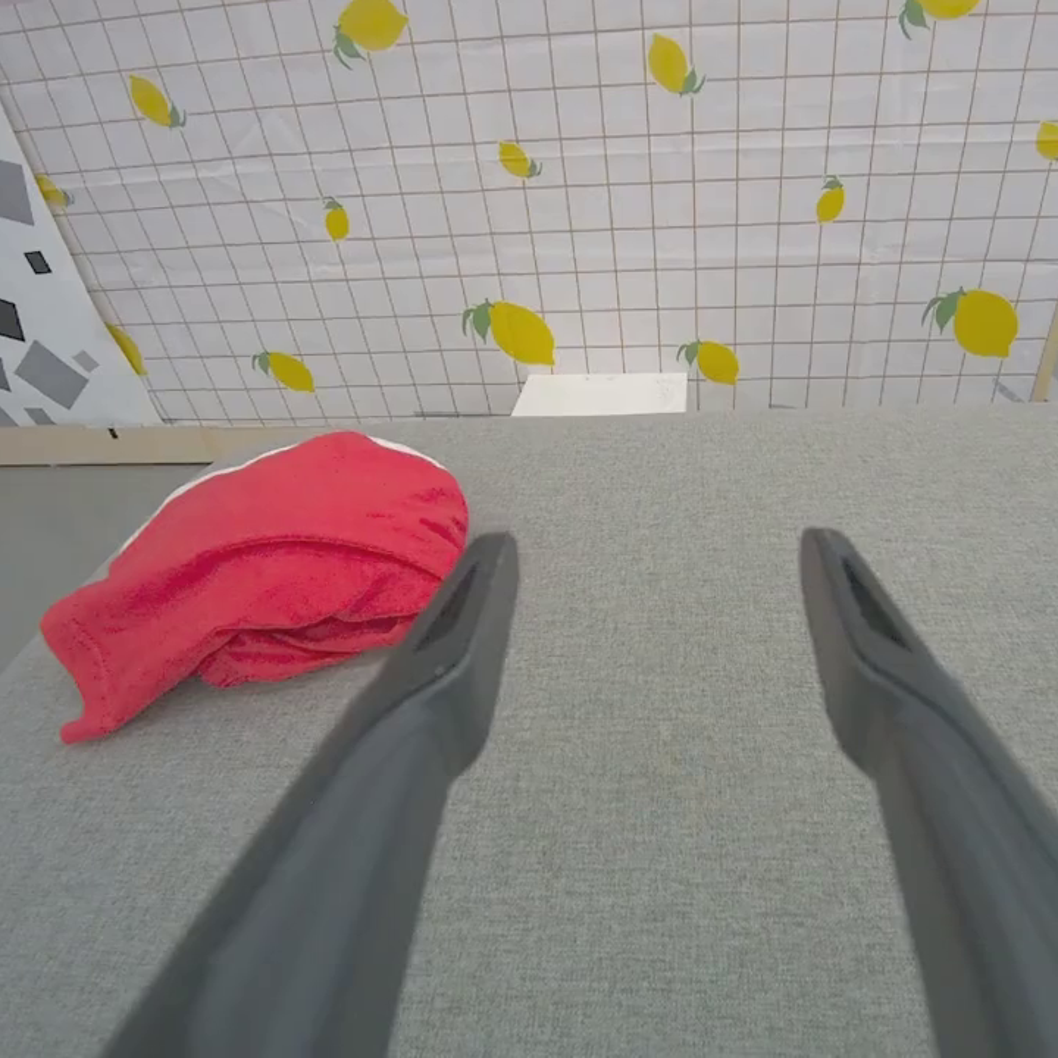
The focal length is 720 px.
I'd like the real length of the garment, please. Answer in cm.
about 17.6cm
